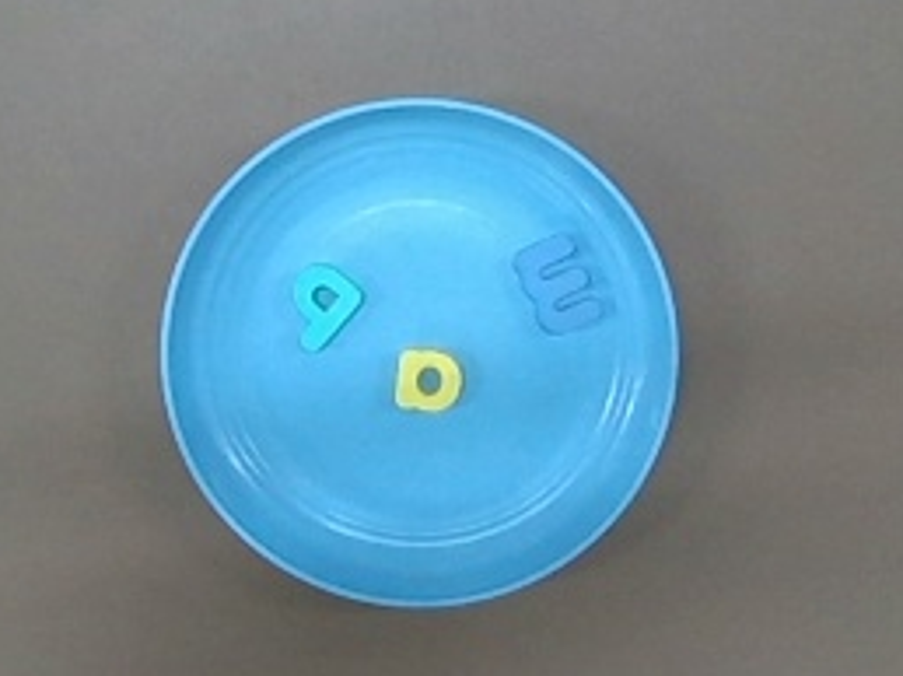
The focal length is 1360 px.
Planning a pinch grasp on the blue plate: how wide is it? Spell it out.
Twenty centimetres.
